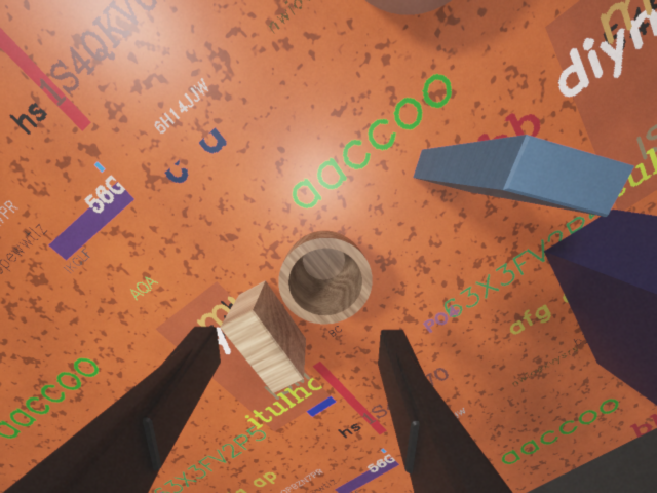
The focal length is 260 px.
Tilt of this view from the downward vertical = 18°
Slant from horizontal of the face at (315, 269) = 0°
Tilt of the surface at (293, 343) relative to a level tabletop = 90°
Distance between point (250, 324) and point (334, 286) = 5.2 cm
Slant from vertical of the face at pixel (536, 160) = 90°
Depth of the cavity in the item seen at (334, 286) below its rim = 3.2 cm
